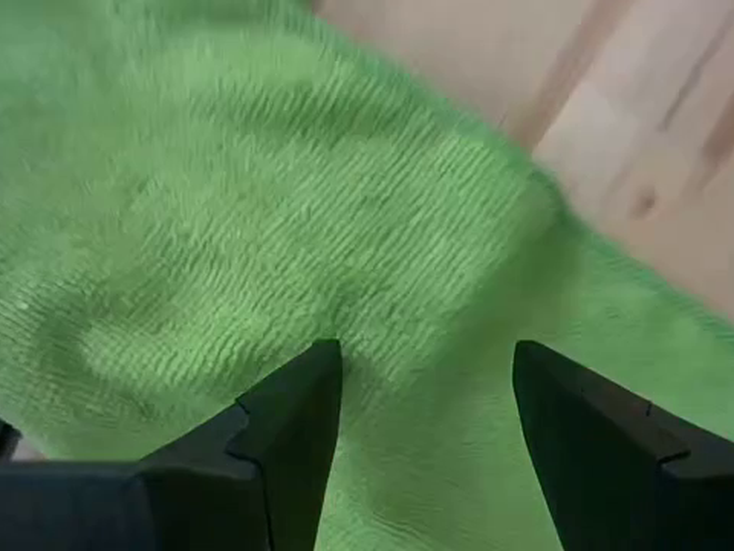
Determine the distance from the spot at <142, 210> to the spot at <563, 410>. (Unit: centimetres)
9.9 cm
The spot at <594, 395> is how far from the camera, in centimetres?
7.6 cm
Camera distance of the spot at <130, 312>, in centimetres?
11.4 cm
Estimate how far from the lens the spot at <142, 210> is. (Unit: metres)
0.117 m
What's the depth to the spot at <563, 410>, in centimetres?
8.1 cm
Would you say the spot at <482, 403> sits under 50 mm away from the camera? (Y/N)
N
